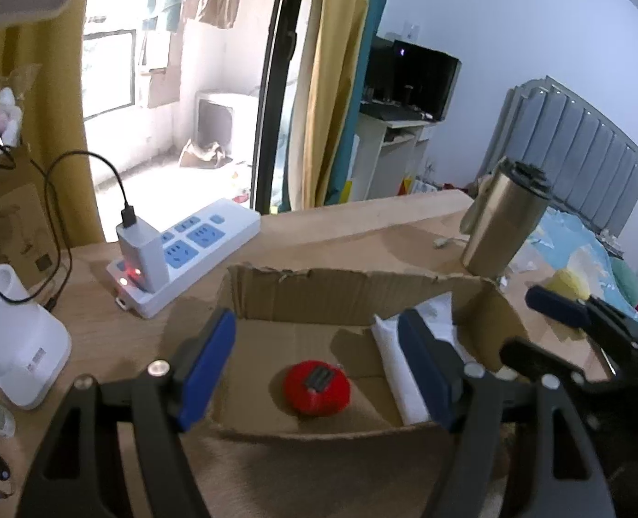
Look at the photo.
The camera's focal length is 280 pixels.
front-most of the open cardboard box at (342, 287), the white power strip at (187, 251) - the open cardboard box
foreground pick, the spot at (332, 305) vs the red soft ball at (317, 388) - the red soft ball at (317, 388)
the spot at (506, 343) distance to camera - 12.1 centimeters
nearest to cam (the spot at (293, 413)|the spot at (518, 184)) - the spot at (293, 413)
